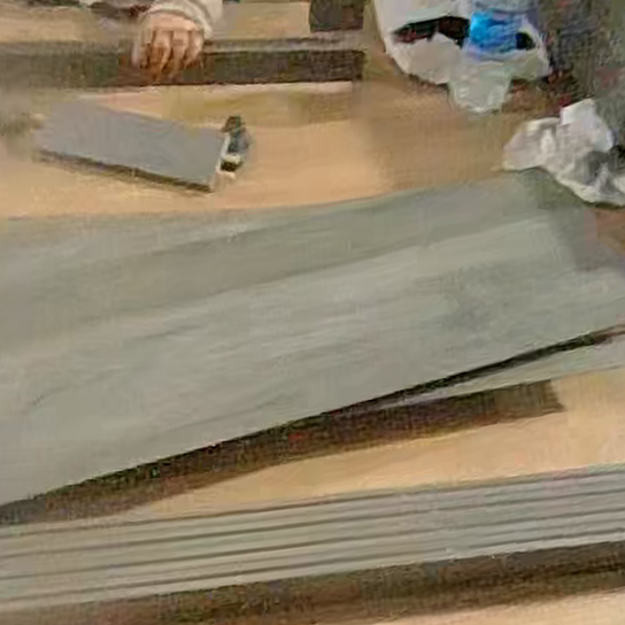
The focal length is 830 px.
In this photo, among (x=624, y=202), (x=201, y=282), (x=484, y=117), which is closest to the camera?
(x=201, y=282)

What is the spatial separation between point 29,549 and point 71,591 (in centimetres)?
4.1

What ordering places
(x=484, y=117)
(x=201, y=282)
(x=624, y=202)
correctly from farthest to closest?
(x=484, y=117), (x=624, y=202), (x=201, y=282)

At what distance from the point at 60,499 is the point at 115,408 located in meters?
0.08

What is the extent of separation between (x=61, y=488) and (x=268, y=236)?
31.6cm

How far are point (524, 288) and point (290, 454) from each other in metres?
0.26

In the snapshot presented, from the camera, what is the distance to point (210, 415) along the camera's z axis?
0.63 m

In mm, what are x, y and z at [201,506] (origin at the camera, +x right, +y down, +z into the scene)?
(-81, 142, 602)

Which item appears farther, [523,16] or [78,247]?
[523,16]

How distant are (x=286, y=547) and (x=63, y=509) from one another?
16.3 cm

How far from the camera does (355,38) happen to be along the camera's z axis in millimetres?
1044

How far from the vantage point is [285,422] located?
24.32 inches

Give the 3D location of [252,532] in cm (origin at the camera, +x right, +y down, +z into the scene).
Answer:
(-4.5, 16.3, 60.9)

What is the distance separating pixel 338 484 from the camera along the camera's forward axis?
2.031 feet

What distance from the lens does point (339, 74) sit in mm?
1054

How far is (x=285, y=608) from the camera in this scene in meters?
0.61

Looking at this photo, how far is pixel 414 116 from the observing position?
1029 mm

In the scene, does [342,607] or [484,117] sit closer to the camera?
[342,607]

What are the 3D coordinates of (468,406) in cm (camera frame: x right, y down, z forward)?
(12.2, 7.4, 65.3)

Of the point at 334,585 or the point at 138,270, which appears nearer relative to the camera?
the point at 334,585

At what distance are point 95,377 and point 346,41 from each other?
0.60 meters

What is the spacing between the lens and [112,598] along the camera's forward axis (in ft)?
1.87

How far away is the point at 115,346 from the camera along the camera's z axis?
0.67 m
